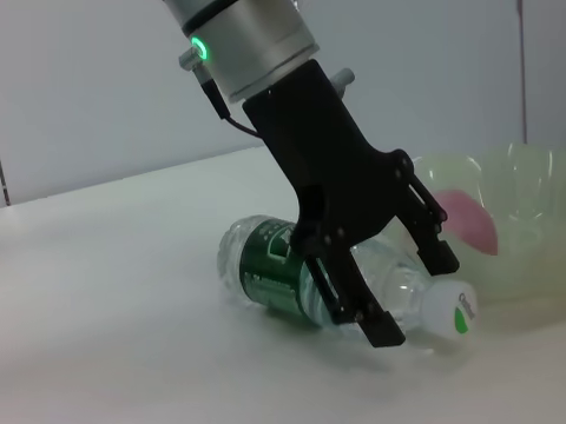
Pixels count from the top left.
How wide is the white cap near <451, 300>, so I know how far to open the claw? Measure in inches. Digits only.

1.3

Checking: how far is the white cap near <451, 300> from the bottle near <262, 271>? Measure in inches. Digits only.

4.9

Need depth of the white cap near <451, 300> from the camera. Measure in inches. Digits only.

15.5

